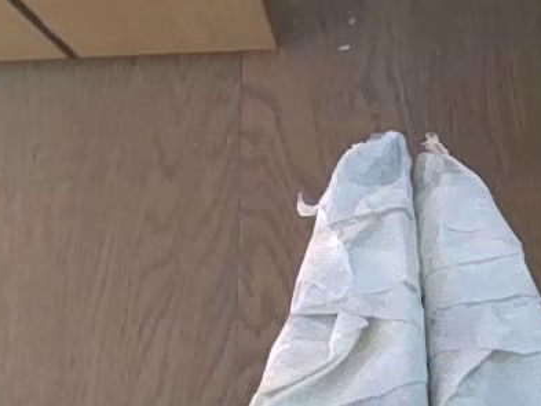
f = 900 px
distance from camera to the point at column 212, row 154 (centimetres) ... 69.9
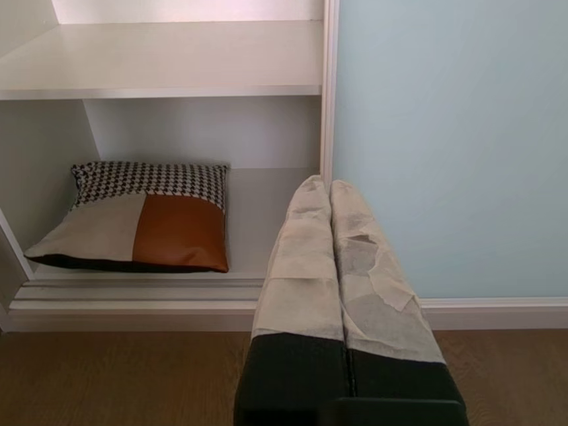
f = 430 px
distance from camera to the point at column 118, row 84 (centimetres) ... 76.0
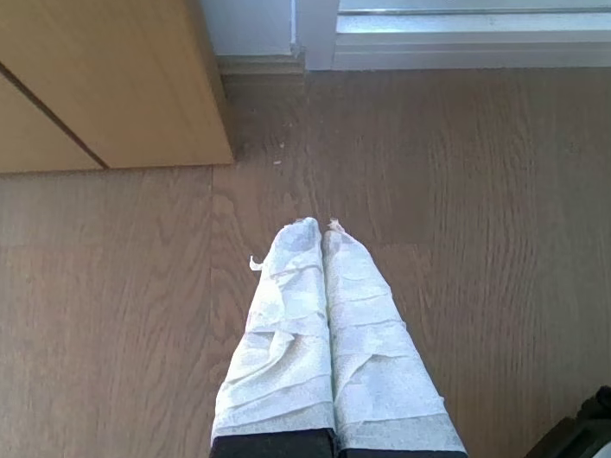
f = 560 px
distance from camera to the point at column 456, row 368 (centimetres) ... 66.4
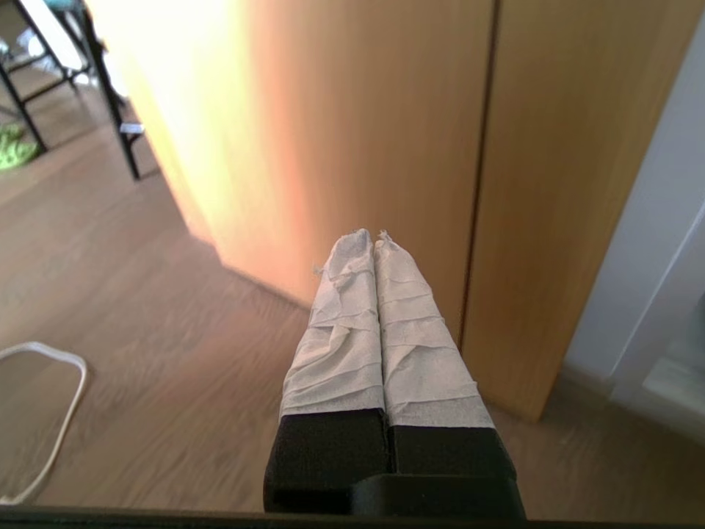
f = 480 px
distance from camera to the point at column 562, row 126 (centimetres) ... 48.1
